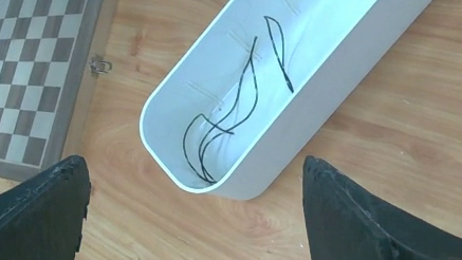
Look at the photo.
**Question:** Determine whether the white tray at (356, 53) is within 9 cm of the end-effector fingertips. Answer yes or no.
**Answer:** No

